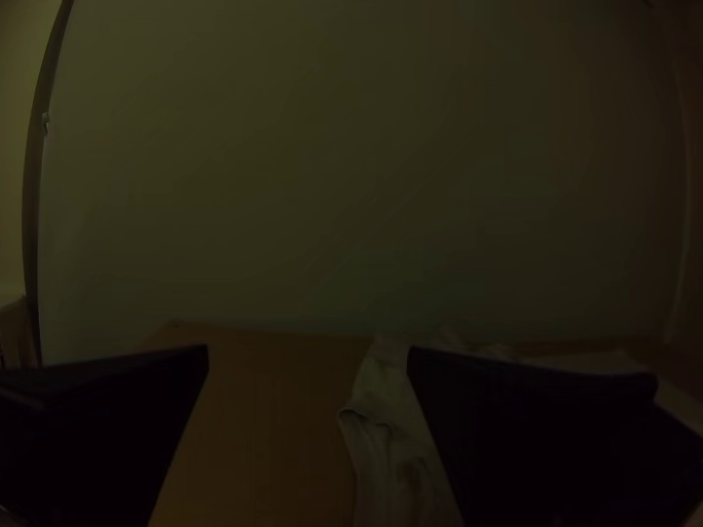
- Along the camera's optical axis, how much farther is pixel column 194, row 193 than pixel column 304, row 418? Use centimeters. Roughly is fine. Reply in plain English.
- Something like 19 cm.
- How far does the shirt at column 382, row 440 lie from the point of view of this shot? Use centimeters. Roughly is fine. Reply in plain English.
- 29 cm or so.
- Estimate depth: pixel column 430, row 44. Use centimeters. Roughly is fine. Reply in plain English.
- The camera is 50 cm from pixel column 430, row 44.
